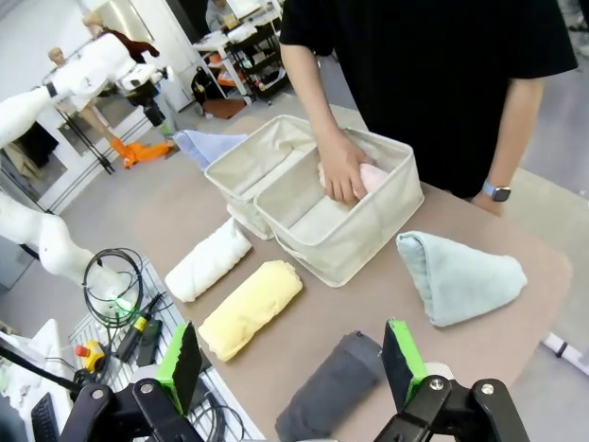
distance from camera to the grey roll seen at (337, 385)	0.46 metres
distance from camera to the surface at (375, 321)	0.58 metres
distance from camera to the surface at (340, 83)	3.01 metres
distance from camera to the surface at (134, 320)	0.98 metres
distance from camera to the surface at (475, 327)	0.50 metres
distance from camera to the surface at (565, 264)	0.48 metres
